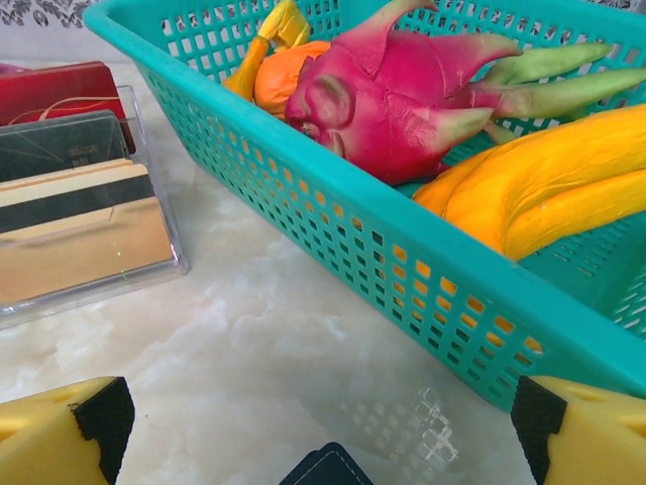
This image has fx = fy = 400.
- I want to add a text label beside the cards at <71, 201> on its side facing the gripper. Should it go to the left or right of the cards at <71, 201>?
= right
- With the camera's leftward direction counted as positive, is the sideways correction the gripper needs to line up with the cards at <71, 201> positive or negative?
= positive
